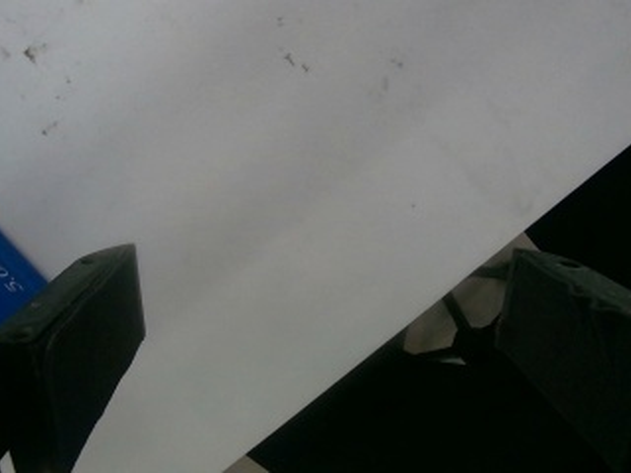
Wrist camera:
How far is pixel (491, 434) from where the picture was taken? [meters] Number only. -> 0.374
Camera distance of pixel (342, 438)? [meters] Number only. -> 0.392
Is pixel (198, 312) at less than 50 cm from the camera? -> Yep
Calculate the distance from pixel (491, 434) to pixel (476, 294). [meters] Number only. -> 0.539
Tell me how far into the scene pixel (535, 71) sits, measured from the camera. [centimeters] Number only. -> 25.2
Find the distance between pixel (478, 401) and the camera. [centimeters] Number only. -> 39.6
